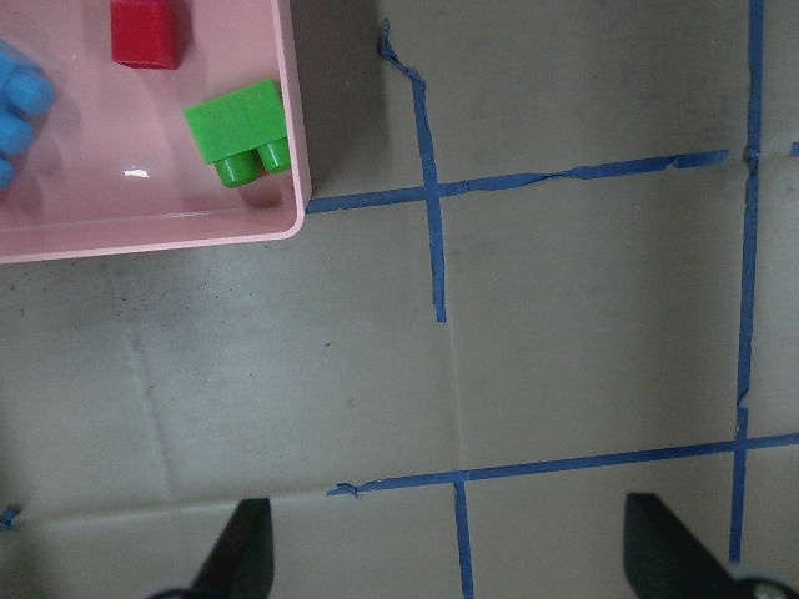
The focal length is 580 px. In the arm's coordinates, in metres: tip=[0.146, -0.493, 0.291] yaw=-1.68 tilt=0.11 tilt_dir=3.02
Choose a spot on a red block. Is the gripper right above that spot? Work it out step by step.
Red block: at (142, 24)
Where the gripper would land: (419, 299)
Gap right in the image ≈ -0.178 m
Gap up in the image ≈ 0.193 m
Image right, in the arm's axes = (cos(yaw), sin(yaw)) = (cos(-1.68), sin(-1.68)) = (-0.109, -0.994)
Image up, in the arm's axes = (-sin(yaw), cos(yaw)) = (0.994, -0.109)
Move = gap right * image right + gap up * image up = -0.178 * (-0.109, -0.994) + 0.193 * (0.994, -0.109) = (0.211, 0.156) m
New position = tip + move = (0.146, -0.493) + (0.211, 0.156) = (0.357, -0.337) m
Length of the move = sqrt(0.211^2 + 0.156^2) = 0.262 m
Lined up (within 0.02 m)? 0.262 >= 0.02, so no
